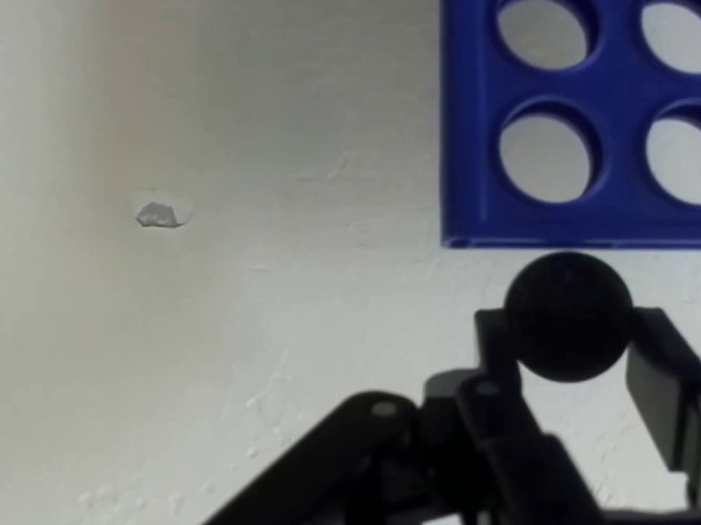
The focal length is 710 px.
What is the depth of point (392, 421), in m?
0.12
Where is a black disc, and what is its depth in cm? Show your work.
Location: (566, 312)
Opposite edges: (558, 253), (581, 381)
Size in pixels = sqrt((581 - 558)^2 + (381 - 253)^2) = 130 px
Actual size ≈ 3.1 cm
Distance = focal length * actual size / size in pixels = 710 * 3.1 / 130 = 16.9 cm
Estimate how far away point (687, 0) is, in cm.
17.5
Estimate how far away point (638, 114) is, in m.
0.17
